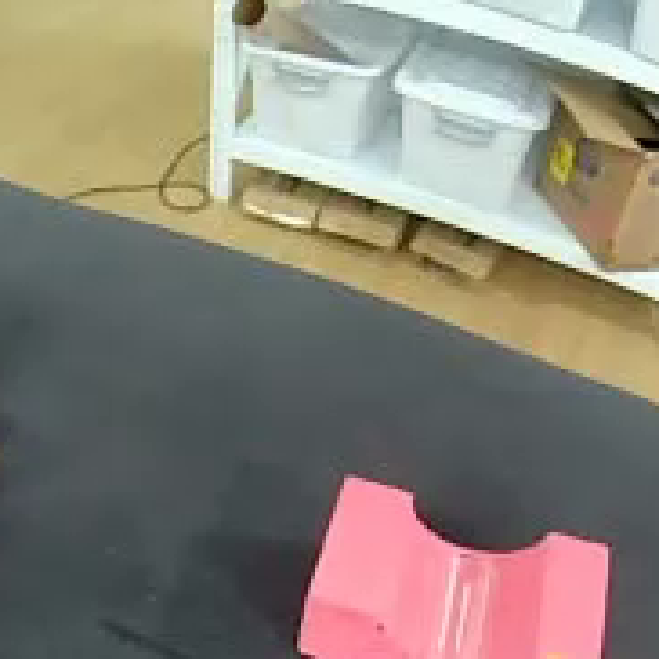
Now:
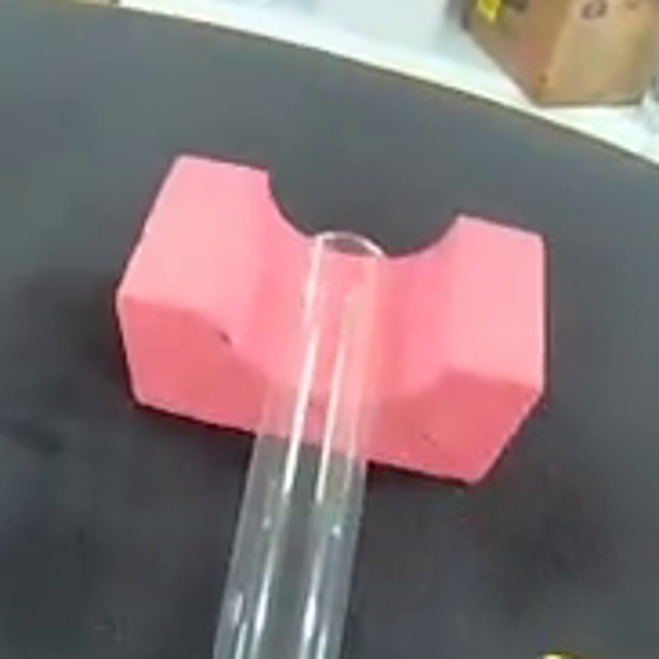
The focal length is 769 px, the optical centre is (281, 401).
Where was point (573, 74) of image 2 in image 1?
[639, 238]
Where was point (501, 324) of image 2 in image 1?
[576, 621]
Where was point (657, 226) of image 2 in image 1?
out of view
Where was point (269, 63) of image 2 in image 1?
[394, 333]
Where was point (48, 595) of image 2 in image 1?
out of view
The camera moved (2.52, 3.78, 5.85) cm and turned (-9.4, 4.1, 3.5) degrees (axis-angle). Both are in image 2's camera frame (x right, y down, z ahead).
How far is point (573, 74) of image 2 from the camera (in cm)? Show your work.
Match in image 1: (639, 238)
Lens distortion: too large to triangulate
Depth ≈ 125.8 cm
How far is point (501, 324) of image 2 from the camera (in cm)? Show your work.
Match in image 1: (576, 621)
Lens distortion: too large to triangulate
Depth ≈ 14.5 cm
